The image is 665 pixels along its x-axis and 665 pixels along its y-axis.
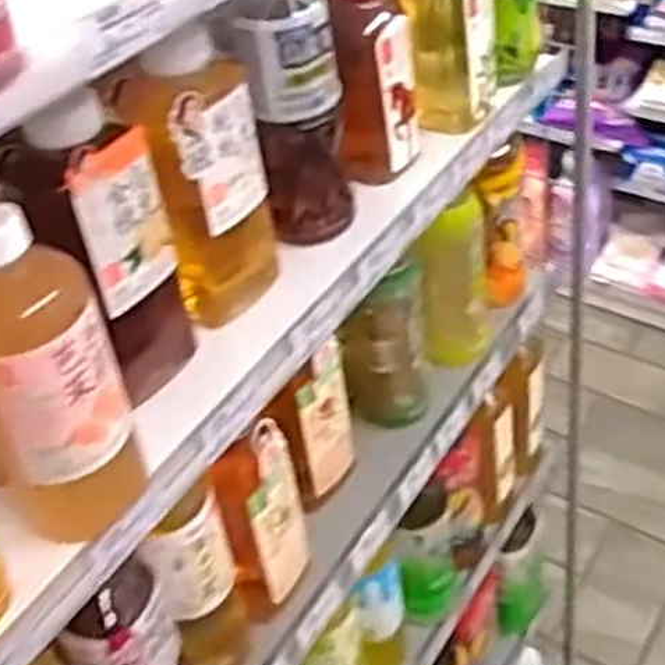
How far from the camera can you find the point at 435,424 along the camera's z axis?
35.32 inches

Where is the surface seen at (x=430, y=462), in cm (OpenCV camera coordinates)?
(8.3, 10.8, 86.6)

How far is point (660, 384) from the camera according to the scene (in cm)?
221.8

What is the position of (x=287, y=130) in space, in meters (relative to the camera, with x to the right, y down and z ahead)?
(-0.030, -0.135, 0.651)

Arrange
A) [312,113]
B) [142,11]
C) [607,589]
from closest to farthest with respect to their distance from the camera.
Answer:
[142,11], [312,113], [607,589]

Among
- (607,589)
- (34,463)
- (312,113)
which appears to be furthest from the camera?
(607,589)

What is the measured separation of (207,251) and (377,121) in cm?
16.6

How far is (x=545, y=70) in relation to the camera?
0.852 m

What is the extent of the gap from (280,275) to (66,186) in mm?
217

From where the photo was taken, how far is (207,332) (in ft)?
2.100

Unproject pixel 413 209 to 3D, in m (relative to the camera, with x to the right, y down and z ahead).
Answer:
(0.058, -0.088, 0.707)

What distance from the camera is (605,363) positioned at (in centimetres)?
221.1

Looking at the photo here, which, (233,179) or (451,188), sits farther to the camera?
(451,188)

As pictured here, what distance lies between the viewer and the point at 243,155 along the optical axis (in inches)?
23.43

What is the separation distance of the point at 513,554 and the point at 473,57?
2.311 feet

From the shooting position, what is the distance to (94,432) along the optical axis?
1.601 feet

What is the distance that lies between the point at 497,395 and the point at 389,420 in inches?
7.15

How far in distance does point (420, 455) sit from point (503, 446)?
238mm

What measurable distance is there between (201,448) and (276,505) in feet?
0.534

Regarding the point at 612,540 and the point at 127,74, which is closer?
the point at 127,74

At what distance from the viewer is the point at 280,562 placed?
74.0cm

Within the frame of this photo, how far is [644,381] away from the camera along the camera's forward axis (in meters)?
2.210

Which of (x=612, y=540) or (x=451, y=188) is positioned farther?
(x=612, y=540)
